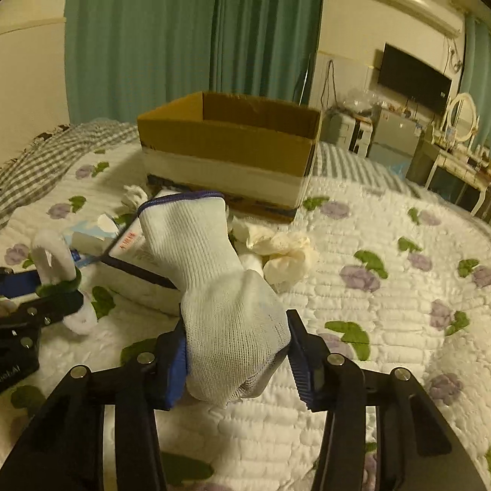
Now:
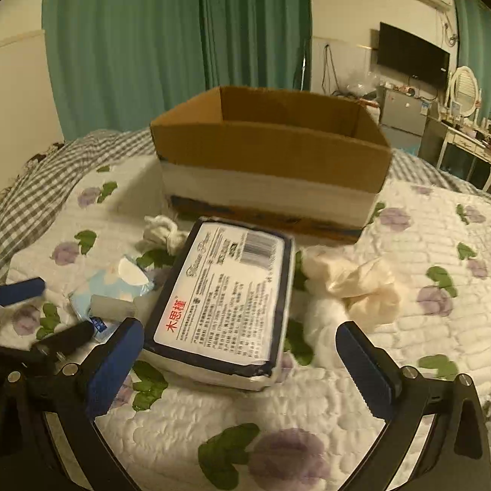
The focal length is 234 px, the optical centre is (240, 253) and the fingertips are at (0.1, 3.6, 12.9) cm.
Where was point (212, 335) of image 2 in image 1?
[147, 255]
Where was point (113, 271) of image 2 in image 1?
[93, 221]
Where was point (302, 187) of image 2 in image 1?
[247, 172]
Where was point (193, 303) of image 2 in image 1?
[141, 235]
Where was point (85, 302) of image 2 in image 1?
[68, 240]
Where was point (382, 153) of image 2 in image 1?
[305, 143]
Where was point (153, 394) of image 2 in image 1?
[102, 311]
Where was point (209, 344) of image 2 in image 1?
[143, 260]
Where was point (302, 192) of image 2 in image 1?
[246, 175]
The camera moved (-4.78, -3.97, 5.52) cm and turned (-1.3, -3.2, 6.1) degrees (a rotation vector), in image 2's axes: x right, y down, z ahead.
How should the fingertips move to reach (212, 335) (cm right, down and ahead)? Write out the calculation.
Match in image 1: (147, 255)
Lens distortion: small
Without the rotation = (147, 255) rotated by (1.3, 3.2, -6.1) degrees = (162, 259)
Shift in y = 259 − 335 = -76 px
Pixels from centre = 259 − 253 = 6 px
Depth = (focal length × move down − pixels from centre × move ahead) / shift = (234 × (-3.97) − 6 × 5.52) / (-76) = (-928.98 − 33.12) / (-76) = -962.1 / (-76) = 12.7 cm
Right of the camera ≈ -1.6 cm
Down from the camera ≈ 4.7 cm
Offset = (right, down, depth) − fingertips = (-1.6, 4.7, 12.7) − (0.1, 3.6, 12.9) = (-1.7, 1.1, -0.2) cm
Between the fingers? yes
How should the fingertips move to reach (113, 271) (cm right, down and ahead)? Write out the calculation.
Match in image 1: (93, 221)
Lens distortion: too large to triangulate
Estimated depth ≈ 18.3 cm
Right of the camera ≈ -11.2 cm
Down from the camera ≈ 1.6 cm
Offset = (right, down, depth) − fingertips = (-11.2, 1.6, 18.3) − (0.1, 3.6, 12.9) = (-11.3, -2.0, 5.4) cm
Between the fingers? no
